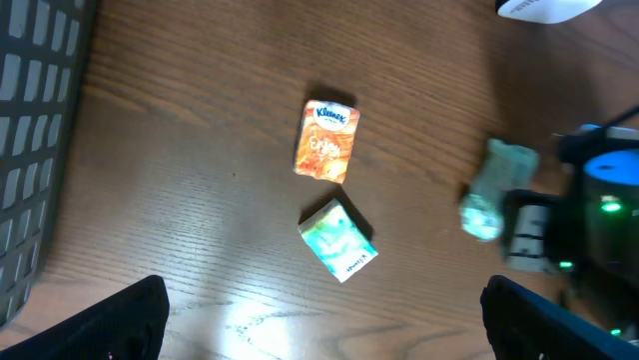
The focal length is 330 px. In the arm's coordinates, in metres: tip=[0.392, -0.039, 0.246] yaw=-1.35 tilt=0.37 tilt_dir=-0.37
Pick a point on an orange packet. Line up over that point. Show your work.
Orange packet: pixel (329, 119)
Going straight down, the gripper lands at: (270, 176)
Gap right in the image: about 0.054 m
Gap up in the image: about 0.059 m
Image right, in the arm's axes = (cos(yaw), sin(yaw)) = (cos(-1.35), sin(-1.35)) = (0.219, -0.976)
Image up, in the arm's axes = (-sin(yaw), cos(yaw)) = (0.976, 0.219)
Move = gap right * image right + gap up * image up = 0.054 * (0.219, -0.976) + 0.059 * (0.976, 0.219) = (0.069, -0.040) m
New position = tip + move = (0.392, -0.039) + (0.069, -0.040) = (0.461, -0.079) m
Distance to move = sqrt(0.069^2 + (-0.040)^2) = 0.080 m
Lined up before the move (within 0.02 m)? 0.080 >= 0.02, so no
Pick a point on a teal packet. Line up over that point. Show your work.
Teal packet: pixel (333, 238)
Going straight down, the gripper lands at: (270, 176)
Gap right in the image: about 0.061 m
Gap up in the image: about -0.060 m
Image right, in the arm's axes = (cos(yaw), sin(yaw)) = (cos(-1.35), sin(-1.35)) = (0.219, -0.976)
Image up, in the arm's axes = (-sin(yaw), cos(yaw)) = (0.976, 0.219)
Move = gap right * image right + gap up * image up = 0.061 * (0.219, -0.976) + (-0.060) * (0.976, 0.219) = (-0.045, -0.073) m
New position = tip + move = (0.392, -0.039) + (-0.045, -0.073) = (0.347, -0.112) m
Distance to move = sqrt((-0.045)^2 + (-0.073)^2) = 0.086 m
Lined up before the move (within 0.02 m)? 0.086 >= 0.02, so no
